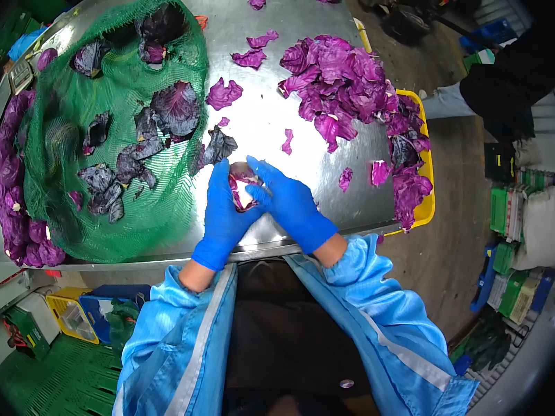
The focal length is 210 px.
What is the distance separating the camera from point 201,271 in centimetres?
32.0

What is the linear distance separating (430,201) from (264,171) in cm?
84.1

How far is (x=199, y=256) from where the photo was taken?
1.074 feet

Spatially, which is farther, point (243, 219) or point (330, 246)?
point (243, 219)

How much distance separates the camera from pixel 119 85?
15.04 inches

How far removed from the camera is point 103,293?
1.122 meters

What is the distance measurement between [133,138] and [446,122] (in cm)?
225.9

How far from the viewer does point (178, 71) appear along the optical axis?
1.299 feet

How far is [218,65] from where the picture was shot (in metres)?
0.425

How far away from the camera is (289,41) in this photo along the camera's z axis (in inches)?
17.01

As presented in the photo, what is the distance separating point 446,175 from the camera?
148.7cm

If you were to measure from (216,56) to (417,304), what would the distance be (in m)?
0.665

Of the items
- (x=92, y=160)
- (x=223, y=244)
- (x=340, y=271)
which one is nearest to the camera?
(x=340, y=271)

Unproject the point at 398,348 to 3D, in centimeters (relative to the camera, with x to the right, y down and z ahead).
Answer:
(14.2, 16.1, 17.6)

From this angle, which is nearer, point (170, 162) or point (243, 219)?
point (243, 219)

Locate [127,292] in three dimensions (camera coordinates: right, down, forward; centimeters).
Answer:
(-116.4, 67.1, 127.0)

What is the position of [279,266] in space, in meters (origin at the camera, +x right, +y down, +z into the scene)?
(0.004, 0.110, 0.391)

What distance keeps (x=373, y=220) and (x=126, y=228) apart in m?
0.624

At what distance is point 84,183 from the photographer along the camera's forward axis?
0.404 m

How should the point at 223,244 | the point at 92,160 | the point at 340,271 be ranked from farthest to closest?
the point at 92,160
the point at 223,244
the point at 340,271

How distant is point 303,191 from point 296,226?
6.1 cm

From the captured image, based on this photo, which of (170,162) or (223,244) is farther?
(170,162)

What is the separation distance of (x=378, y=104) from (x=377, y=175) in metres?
0.178
